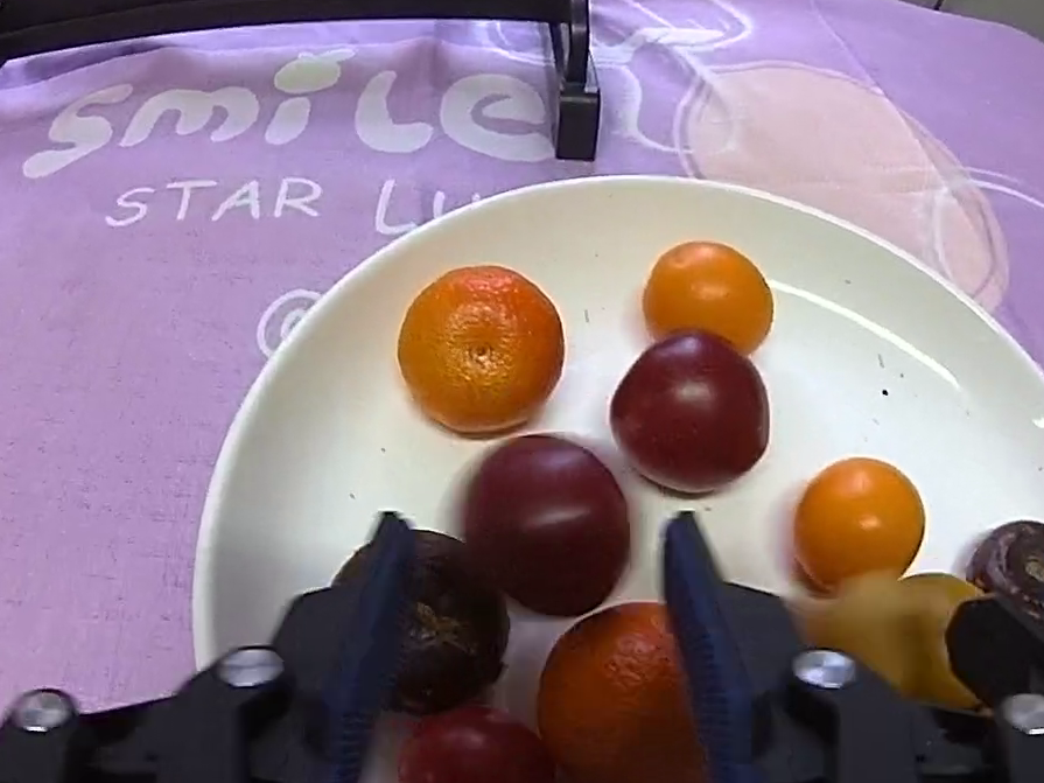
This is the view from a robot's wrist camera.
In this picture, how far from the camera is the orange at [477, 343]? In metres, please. Somewhere near 0.178 m.
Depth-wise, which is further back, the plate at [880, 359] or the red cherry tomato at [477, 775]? I think the plate.
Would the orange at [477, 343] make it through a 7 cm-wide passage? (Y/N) Y
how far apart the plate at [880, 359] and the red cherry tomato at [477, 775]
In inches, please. About 7.2 in apart.
